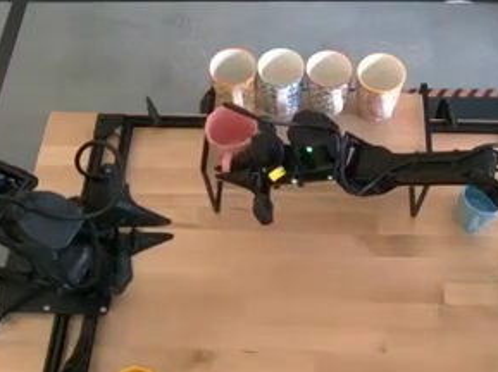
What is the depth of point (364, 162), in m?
0.845
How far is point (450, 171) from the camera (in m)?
0.766
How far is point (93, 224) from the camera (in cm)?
68.2
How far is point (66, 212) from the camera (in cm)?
61.2
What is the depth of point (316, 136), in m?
0.798
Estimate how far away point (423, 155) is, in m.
0.804
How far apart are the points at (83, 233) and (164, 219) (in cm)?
12.1
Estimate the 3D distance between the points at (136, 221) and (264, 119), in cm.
27.6
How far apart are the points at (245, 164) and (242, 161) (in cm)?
1.2
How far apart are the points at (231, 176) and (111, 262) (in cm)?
27.7
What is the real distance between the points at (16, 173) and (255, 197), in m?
0.336
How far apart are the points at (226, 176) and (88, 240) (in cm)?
27.0
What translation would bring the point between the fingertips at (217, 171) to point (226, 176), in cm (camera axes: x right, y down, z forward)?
1.7, 1.0, -1.6
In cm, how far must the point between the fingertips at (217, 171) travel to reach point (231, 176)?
3.6
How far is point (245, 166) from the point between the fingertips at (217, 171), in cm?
4.7
